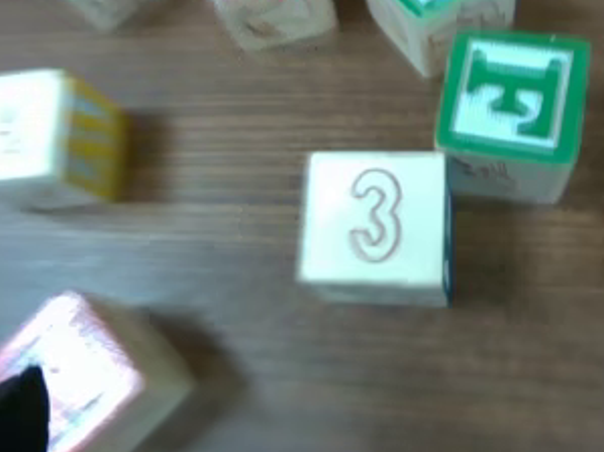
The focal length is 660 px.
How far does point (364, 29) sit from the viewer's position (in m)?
0.189

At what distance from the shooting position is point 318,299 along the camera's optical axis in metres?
0.173

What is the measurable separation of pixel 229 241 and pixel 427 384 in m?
0.065

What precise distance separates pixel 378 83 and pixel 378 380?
81 mm

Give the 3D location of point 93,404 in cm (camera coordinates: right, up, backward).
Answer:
(-4.5, -3.9, -14.9)

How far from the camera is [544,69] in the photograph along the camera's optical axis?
0.141 meters

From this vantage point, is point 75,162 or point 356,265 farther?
point 75,162

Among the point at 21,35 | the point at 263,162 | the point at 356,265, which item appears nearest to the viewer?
the point at 356,265

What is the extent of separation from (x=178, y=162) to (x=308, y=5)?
59 mm

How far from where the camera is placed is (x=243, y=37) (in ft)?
0.618

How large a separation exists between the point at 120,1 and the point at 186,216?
0.238ft

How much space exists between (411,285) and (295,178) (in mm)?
55

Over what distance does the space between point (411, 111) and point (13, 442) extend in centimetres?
12.7

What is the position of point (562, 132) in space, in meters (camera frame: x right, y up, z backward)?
(0.056, 0.020, -0.137)

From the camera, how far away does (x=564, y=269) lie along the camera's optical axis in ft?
0.521

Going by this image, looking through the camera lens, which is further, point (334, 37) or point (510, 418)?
point (334, 37)

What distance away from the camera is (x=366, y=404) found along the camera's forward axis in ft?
0.536

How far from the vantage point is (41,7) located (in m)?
0.221

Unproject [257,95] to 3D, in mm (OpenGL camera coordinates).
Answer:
(-13, 39, -192)

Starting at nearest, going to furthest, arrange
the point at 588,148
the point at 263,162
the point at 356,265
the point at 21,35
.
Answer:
the point at 356,265 < the point at 588,148 < the point at 263,162 < the point at 21,35

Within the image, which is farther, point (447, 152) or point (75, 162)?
point (75, 162)

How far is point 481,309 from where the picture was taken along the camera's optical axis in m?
0.162

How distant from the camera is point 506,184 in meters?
0.156
